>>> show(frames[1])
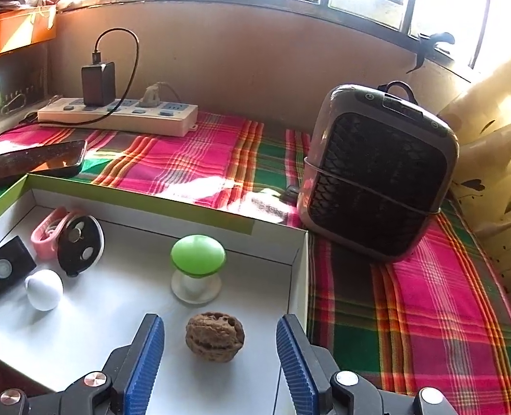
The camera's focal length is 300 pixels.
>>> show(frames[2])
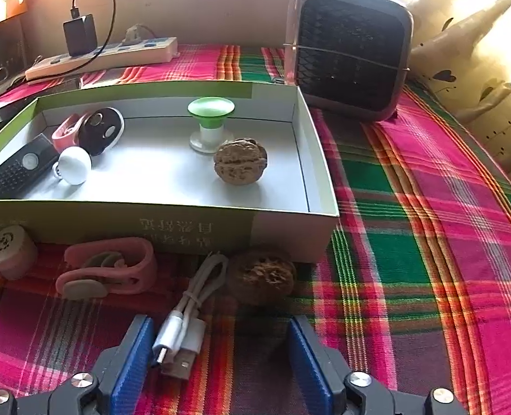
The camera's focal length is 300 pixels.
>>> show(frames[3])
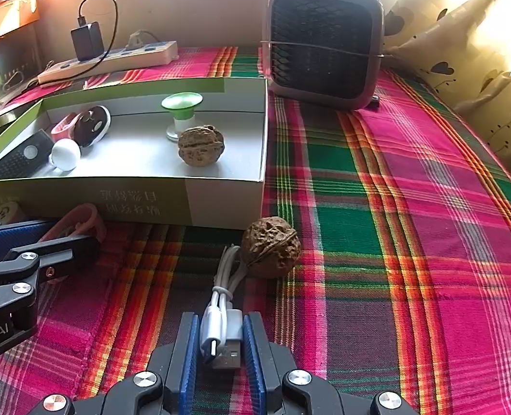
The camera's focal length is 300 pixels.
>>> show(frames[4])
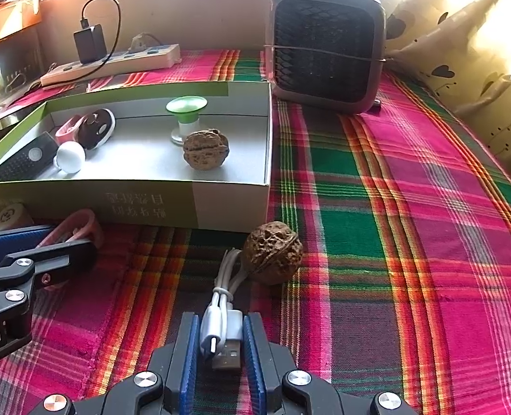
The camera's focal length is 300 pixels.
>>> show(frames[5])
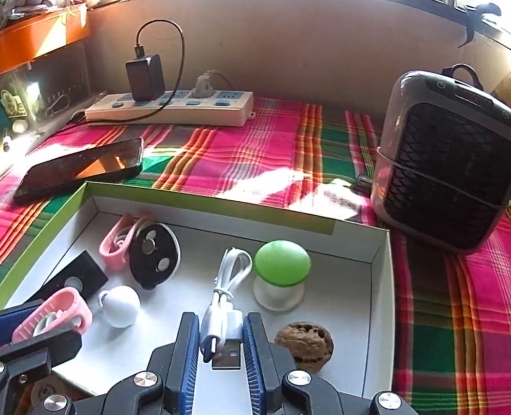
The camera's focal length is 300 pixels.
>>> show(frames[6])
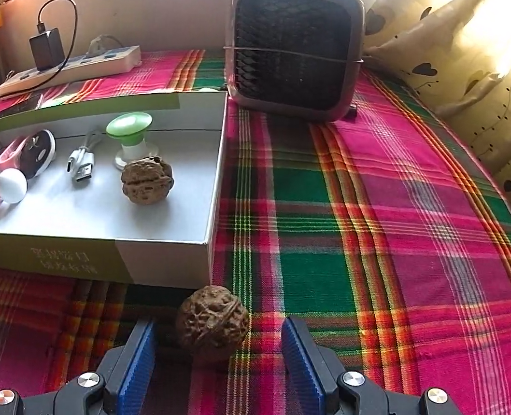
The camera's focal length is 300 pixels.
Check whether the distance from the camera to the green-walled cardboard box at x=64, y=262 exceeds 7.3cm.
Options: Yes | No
Yes
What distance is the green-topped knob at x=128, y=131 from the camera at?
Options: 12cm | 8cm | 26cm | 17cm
17cm
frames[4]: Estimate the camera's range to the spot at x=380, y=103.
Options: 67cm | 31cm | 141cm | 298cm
31cm
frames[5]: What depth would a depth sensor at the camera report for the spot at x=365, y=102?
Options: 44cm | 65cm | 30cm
44cm
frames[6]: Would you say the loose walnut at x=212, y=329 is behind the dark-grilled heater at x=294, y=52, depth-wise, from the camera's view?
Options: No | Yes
No
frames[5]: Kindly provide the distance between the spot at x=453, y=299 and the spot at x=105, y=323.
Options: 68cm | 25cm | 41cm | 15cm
25cm
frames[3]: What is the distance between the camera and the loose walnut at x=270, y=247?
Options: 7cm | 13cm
13cm
